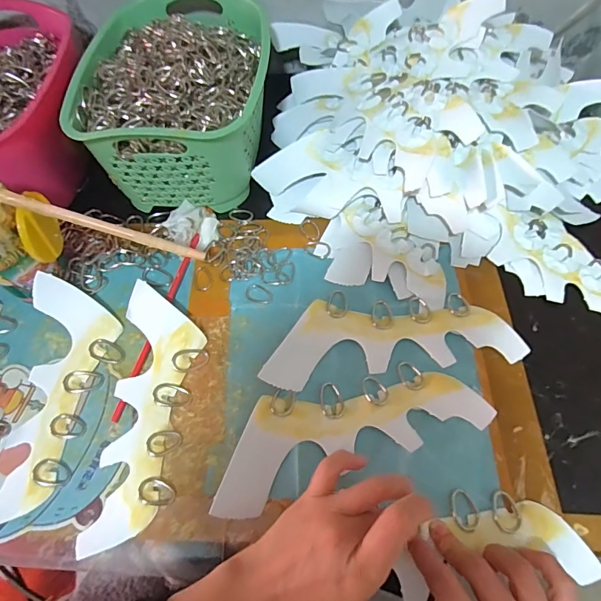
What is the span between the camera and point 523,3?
0.551 metres

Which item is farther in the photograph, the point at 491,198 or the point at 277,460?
the point at 491,198

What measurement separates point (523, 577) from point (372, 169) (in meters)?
0.361

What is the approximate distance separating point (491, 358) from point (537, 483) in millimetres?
106

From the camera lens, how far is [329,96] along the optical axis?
486 millimetres

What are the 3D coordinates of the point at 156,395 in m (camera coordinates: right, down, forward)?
(-0.130, 0.085, 0.376)

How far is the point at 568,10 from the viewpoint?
1.805 feet

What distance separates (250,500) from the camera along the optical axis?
334 millimetres

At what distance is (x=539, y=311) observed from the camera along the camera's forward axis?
0.412 meters

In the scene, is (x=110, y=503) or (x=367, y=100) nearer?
(x=110, y=503)

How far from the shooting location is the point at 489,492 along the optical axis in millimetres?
335

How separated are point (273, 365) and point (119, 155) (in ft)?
0.826

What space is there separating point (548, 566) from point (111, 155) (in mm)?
490

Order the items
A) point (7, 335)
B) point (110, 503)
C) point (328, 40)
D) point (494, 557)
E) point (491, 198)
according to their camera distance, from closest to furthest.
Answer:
1. point (494, 557)
2. point (110, 503)
3. point (491, 198)
4. point (7, 335)
5. point (328, 40)

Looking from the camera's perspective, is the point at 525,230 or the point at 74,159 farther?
the point at 74,159

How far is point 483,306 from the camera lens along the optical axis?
417 mm

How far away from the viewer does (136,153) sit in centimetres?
40.2

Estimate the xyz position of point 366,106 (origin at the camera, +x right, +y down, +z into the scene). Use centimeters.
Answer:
(6.8, -20.2, 43.9)

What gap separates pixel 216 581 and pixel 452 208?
0.363m

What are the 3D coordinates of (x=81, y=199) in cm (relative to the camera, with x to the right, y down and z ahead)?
(-26.9, -12.5, 51.1)

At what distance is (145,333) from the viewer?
40.7cm

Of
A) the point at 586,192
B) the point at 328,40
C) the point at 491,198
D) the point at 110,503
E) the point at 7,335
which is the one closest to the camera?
the point at 110,503

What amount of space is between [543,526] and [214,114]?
45.6 cm
